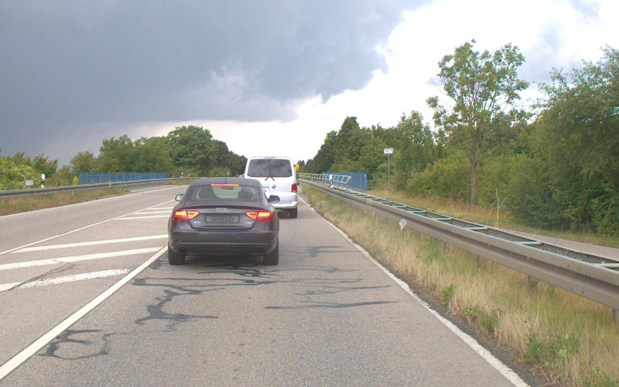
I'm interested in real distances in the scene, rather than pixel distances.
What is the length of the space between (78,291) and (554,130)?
1285 centimetres

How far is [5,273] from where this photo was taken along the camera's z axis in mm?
10372

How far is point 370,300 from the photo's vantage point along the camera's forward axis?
8584 millimetres

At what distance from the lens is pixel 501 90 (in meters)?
26.8

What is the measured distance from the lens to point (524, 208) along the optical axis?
20112 millimetres

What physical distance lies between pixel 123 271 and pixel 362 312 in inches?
176

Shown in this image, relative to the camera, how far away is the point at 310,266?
1165 cm

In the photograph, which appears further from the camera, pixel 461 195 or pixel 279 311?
pixel 461 195

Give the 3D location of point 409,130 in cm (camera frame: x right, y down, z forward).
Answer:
(586, -352, 4136)

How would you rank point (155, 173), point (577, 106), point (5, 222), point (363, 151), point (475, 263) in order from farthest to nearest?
point (363, 151) > point (155, 173) > point (5, 222) > point (577, 106) > point (475, 263)

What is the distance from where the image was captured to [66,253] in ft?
42.4

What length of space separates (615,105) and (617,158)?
1.95m

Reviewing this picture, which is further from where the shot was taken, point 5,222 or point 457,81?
point 457,81

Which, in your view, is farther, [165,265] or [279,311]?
[165,265]

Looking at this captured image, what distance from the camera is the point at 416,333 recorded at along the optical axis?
6.85 meters

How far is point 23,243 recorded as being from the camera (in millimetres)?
14720

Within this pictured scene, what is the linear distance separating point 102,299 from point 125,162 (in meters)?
67.0

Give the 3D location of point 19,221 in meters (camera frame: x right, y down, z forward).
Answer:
(-8.68, 0.81, 20.91)

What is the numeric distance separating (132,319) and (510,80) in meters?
22.0

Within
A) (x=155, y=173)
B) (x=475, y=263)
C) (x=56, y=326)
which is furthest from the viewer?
(x=155, y=173)

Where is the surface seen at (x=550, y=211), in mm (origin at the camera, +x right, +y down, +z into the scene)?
(6611, 464, 19620)

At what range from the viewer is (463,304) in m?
7.95

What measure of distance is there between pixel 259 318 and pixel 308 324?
595 mm
